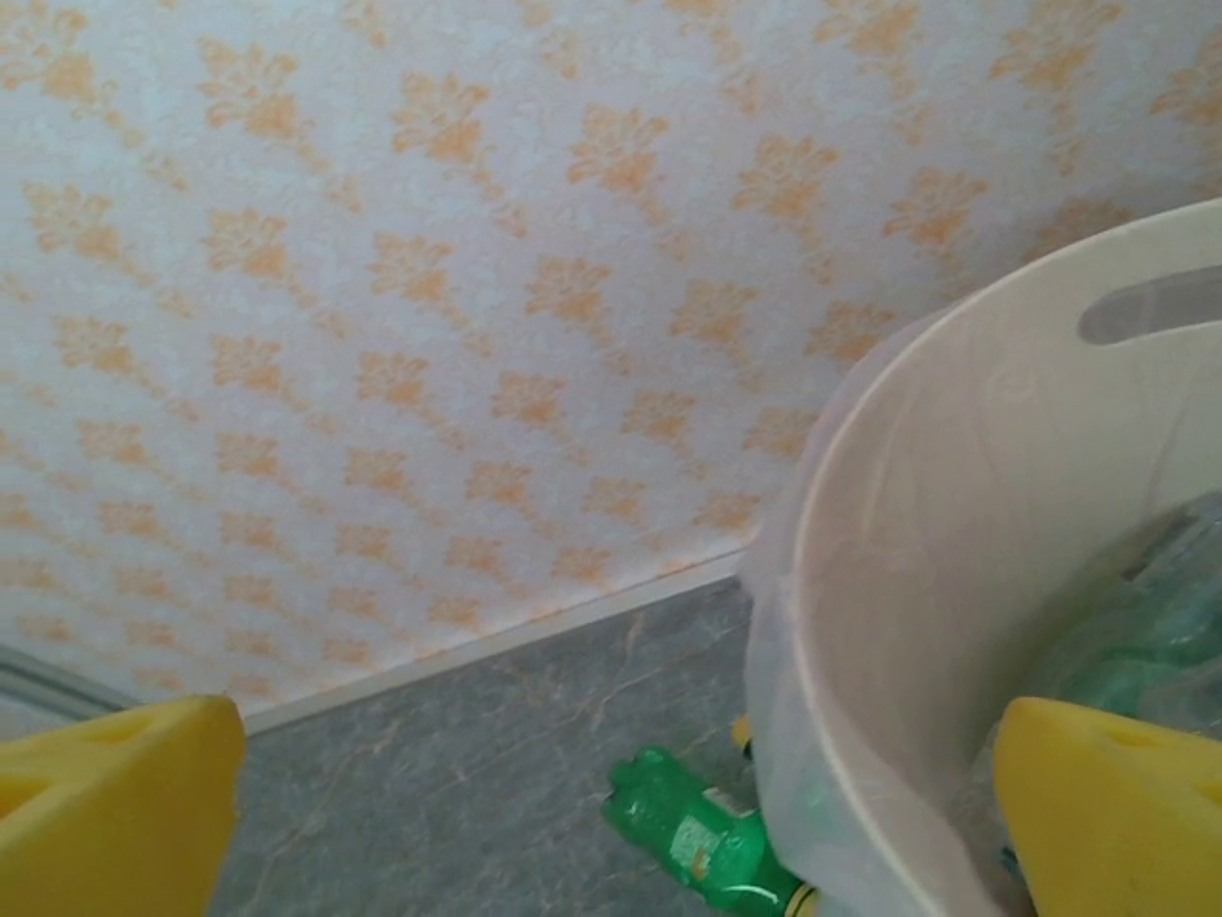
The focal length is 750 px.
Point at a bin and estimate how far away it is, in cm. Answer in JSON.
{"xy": [1028, 425], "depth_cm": 31.6}
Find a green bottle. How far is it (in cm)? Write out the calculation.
Pixel: (707, 841)
Edge pixels: (680, 882), (739, 809)
Size in the image = sqrt((739 - 680)^2 + (882 - 809)^2) = 94 px
Physical size ≈ 5.5 cm
Distance from the camera = focal length * physical size / size in the image = 750 * 5.5 / 94 = 43.9 cm
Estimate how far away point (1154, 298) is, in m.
0.276
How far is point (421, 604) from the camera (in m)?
0.709
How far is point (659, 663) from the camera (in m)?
0.607
